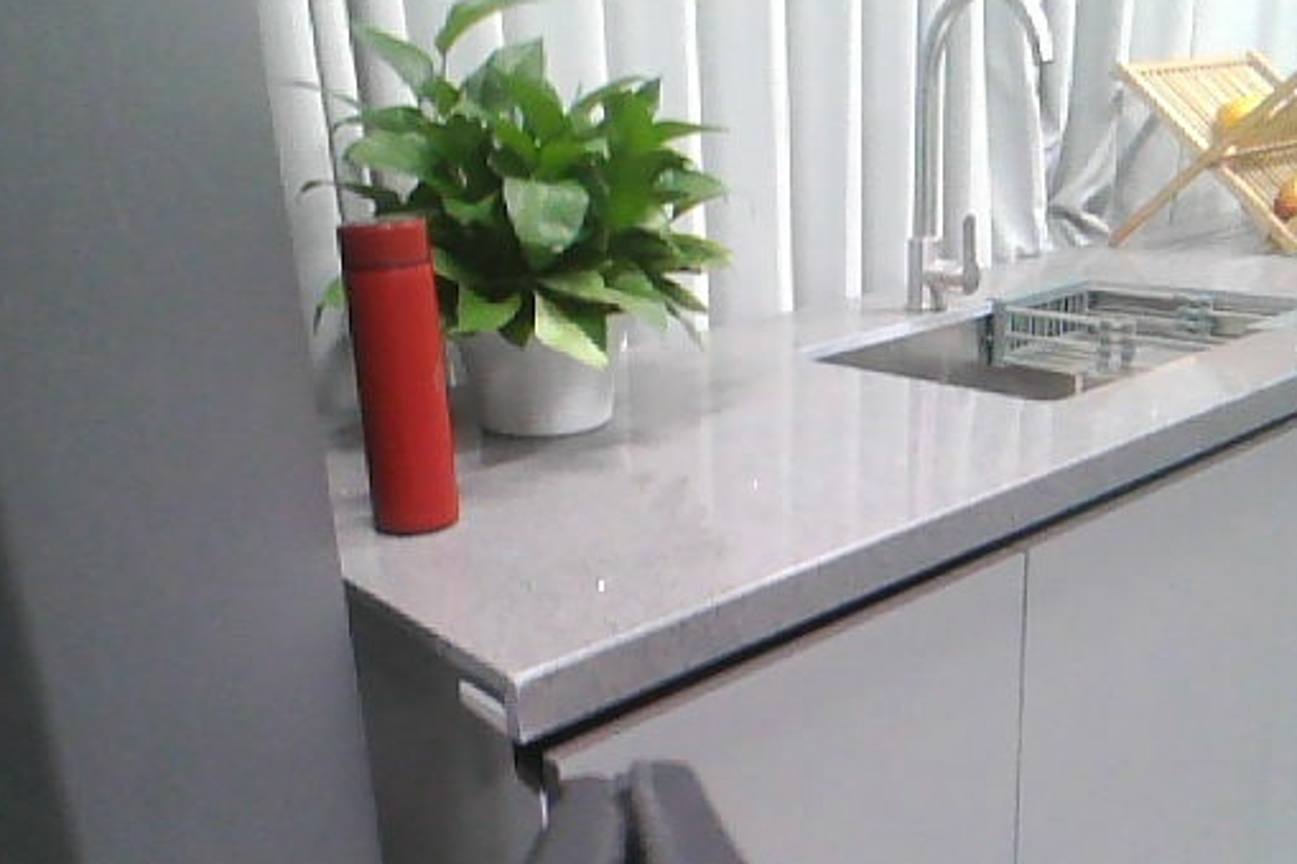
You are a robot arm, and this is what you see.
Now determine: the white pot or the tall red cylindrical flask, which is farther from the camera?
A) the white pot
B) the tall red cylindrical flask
A
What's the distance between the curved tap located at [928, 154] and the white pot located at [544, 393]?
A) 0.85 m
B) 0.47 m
A
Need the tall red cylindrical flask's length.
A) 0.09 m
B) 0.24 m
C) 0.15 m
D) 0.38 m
B
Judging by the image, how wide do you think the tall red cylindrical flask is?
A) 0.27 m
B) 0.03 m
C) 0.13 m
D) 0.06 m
D
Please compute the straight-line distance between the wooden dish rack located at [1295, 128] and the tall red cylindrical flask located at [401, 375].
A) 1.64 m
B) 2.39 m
A
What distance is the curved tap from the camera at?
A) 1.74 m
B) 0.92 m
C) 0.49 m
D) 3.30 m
A
